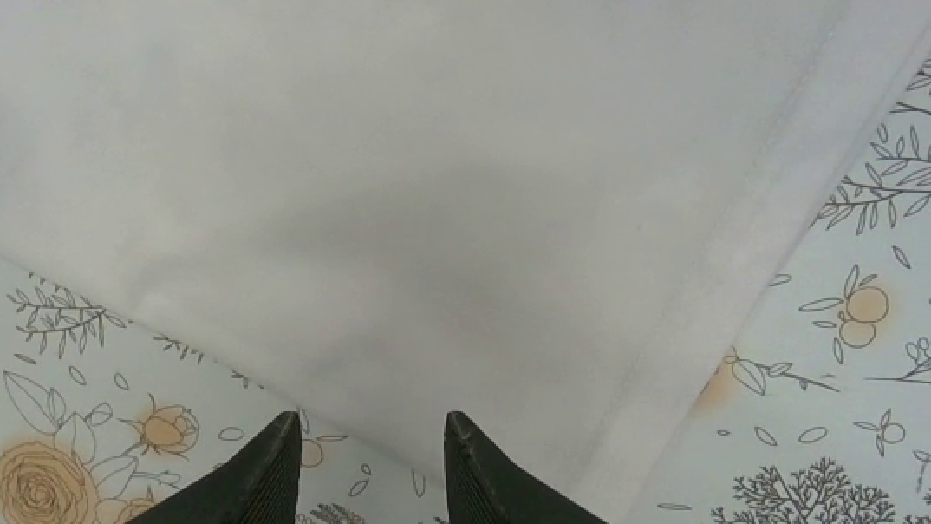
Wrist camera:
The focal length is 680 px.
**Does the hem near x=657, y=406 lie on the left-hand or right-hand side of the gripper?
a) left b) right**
b

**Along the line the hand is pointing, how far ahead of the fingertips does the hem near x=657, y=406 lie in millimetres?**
27 millimetres

